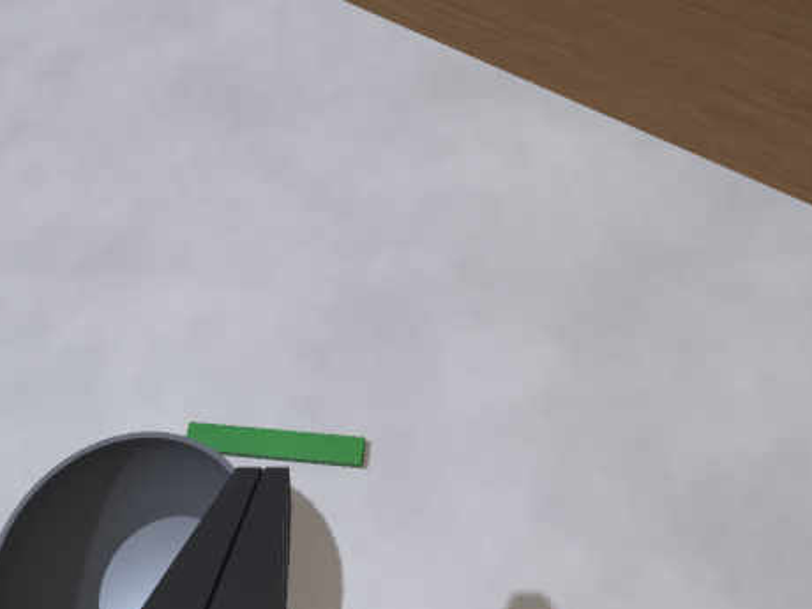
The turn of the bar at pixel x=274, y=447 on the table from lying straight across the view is 7 deg.
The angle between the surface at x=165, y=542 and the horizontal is 0 deg.
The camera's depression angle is 61 deg.
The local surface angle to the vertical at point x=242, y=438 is 90 deg.
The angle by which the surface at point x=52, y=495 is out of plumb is 8 deg.
